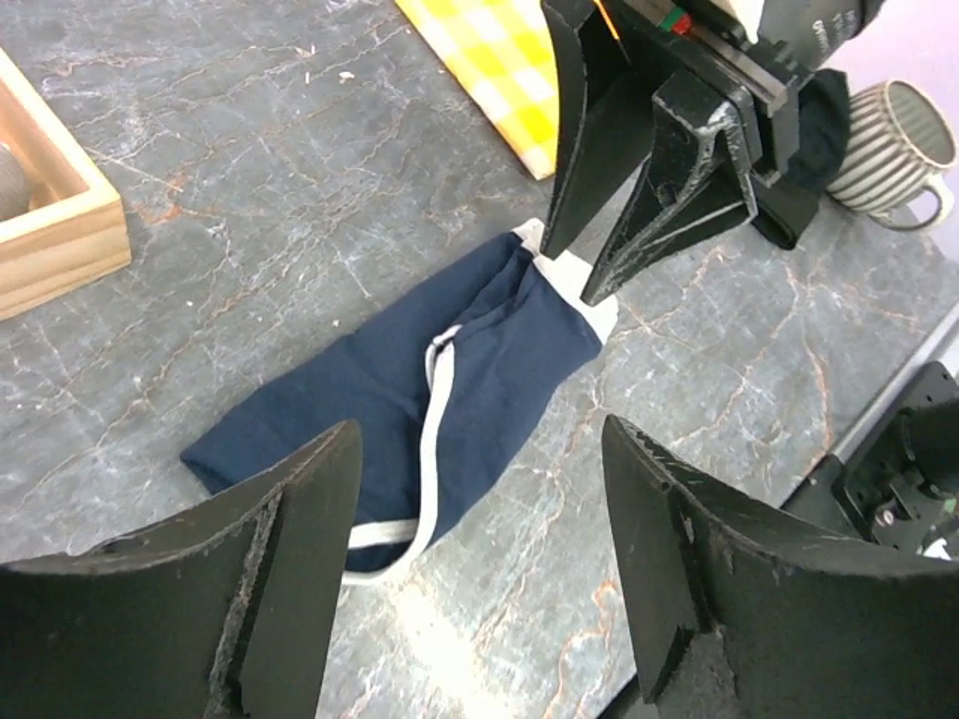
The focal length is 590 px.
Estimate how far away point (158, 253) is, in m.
0.254
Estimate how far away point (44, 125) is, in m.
0.204
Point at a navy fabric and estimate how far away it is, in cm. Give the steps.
Position in the image: (520, 340)
Edge pixels: (343, 337), (472, 505)
Size in the image = sqrt((472 - 343)**2 + (505 - 337)**2) = 212 px
Actual size ~ 9.5 cm
Distance = focal length * actual size / size in the image = 590 * 9.5 / 212 = 26.4 cm
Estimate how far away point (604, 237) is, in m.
0.376
